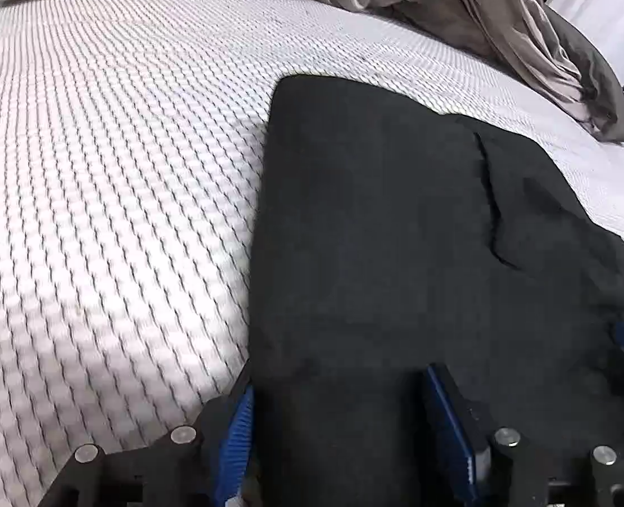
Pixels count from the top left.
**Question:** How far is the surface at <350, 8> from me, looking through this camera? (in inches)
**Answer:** Around 18.9 in

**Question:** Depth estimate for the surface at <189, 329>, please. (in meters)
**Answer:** Around 0.106 m

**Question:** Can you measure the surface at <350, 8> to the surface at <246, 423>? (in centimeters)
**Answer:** Around 60.9 cm

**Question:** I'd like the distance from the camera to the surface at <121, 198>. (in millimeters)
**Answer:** Around 128 mm

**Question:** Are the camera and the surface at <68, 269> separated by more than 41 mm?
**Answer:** Yep

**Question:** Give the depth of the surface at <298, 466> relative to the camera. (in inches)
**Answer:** Around 3.2 in

